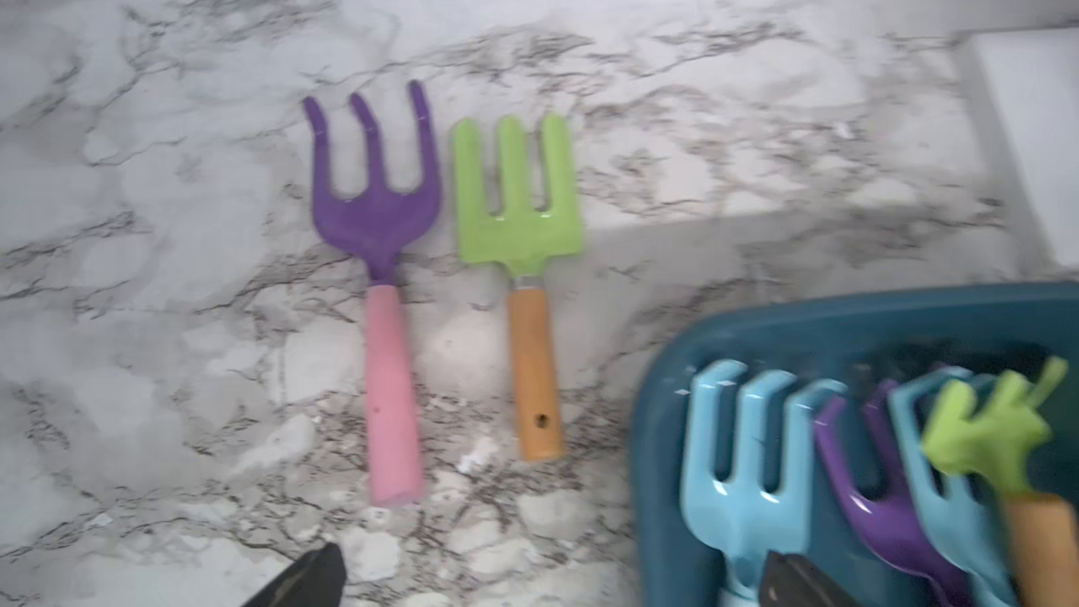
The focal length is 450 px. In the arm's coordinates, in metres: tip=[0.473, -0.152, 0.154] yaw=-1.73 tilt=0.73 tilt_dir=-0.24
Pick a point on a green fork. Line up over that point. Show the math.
Green fork: pixel (517, 203)
Going straight down, the gripper lands at: (531, 495)
Error right in the picture ≈ -0.008 m
Error up in the picture ≈ 0.150 m
Picture right, in the arm's axes = (cos(yaw), sin(yaw)) = (cos(-1.73), sin(-1.73)) = (-0.159, -0.987)
Picture up, in the arm's axes = (-sin(yaw), cos(yaw)) = (0.987, -0.159)
Move = error right * picture right + error up * picture up = -0.008 * (-0.159, -0.987) + 0.150 * (0.987, -0.159) = (0.149, -0.016) m
New position = tip + move = (0.473, -0.152) + (0.149, -0.016) = (0.622, -0.168) m
Distance to move = sqrt(0.149^2 + (-0.016)^2) = 0.150 m
Lined up already (within 0.02 m)? 0.150 >= 0.02, so no
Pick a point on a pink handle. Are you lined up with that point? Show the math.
Pink handle: pixel (391, 401)
Going straight down, the gripper lands at: (531, 495)
Error right in the picture ≈ -0.067 m
Error up in the picture ≈ 0.043 m
Picture right, in the arm's axes = (cos(yaw), sin(yaw)) = (cos(-1.73), sin(-1.73)) = (-0.159, -0.987)
Picture up, in the arm's axes = (-sin(yaw), cos(yaw)) = (0.987, -0.159)
Move = error right * picture right + error up * picture up = -0.067 * (-0.159, -0.987) + 0.043 * (0.987, -0.159) = (0.053, 0.059) m
New position = tip + move = (0.473, -0.152) + (0.053, 0.059) = (0.526, -0.093) m
Distance to move = sqrt(0.053^2 + 0.059^2) = 0.079 m
Lined up (within 0.02 m)? 0.079 >= 0.02, so no
